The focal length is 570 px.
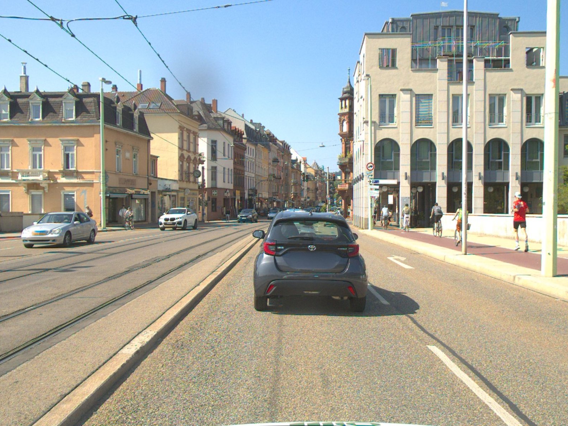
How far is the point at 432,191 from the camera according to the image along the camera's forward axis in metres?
49.6

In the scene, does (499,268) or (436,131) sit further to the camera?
(436,131)

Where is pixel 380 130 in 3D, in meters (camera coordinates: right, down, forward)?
(7.54, -6.20, 44.76)

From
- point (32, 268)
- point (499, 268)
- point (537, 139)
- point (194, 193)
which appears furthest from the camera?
point (194, 193)

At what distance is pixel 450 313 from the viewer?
8.72 meters

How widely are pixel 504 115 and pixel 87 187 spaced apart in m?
33.9

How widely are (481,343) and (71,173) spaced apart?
151ft

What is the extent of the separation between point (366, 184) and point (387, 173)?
187 centimetres

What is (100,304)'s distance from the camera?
8869mm

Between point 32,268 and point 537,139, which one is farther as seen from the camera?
point 537,139

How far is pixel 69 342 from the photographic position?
640 cm

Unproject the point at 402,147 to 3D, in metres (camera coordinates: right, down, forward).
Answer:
(9.26, -4.93, 44.61)

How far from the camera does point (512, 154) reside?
145 ft

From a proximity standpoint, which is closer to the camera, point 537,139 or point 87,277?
point 87,277

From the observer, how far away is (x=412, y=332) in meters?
7.28

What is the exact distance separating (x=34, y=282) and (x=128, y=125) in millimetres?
43515

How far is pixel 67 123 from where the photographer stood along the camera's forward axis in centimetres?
4746

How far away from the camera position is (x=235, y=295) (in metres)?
10.6

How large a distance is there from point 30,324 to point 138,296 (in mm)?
2404

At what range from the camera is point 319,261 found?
330 inches

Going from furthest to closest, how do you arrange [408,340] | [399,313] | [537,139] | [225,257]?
[537,139], [225,257], [399,313], [408,340]

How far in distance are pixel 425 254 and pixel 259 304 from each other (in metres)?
13.2

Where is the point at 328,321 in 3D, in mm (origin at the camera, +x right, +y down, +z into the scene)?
(612, 1436, 7936)
